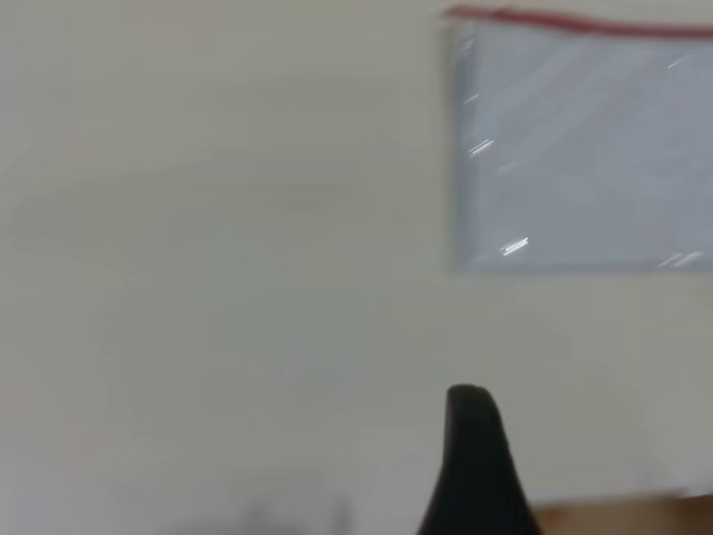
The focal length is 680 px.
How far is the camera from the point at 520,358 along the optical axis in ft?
1.76

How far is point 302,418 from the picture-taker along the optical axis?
1.650ft

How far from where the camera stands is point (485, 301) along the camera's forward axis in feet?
1.79

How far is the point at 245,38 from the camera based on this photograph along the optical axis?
0.59m

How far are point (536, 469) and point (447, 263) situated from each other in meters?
0.17

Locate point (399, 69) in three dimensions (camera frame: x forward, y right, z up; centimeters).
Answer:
(60.1, 3.1, 18.1)

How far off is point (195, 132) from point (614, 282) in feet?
1.20

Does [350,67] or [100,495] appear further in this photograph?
[350,67]

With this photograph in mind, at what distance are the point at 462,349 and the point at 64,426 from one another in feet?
0.97

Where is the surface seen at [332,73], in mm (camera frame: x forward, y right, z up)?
(594, -27, 176)

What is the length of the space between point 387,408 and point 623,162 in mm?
297

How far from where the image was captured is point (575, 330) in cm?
54.9

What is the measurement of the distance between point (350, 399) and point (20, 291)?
0.26 meters

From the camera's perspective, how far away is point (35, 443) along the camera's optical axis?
1.563 feet

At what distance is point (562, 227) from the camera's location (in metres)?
0.57

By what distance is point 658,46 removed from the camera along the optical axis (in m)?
0.63

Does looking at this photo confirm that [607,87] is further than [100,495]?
Yes

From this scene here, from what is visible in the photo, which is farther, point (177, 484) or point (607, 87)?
point (607, 87)

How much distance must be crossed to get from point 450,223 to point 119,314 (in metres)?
0.27

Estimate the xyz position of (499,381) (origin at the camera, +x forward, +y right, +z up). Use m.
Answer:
(0.529, 0.105, -0.082)

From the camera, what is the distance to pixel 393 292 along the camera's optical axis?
541 millimetres
